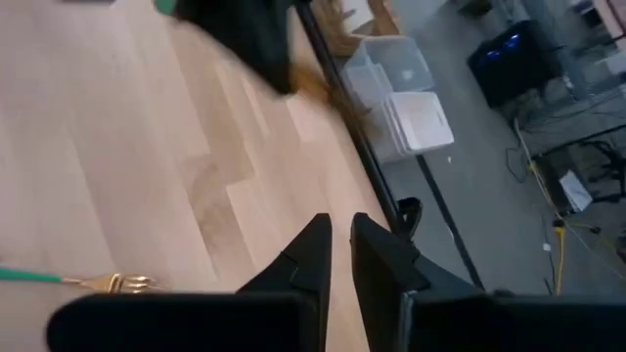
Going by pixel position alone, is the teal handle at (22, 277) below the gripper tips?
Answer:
yes
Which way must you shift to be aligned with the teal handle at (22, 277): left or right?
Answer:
left
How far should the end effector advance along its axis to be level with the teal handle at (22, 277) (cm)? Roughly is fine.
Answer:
14 centimetres
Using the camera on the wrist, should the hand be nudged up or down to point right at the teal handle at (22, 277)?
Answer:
down
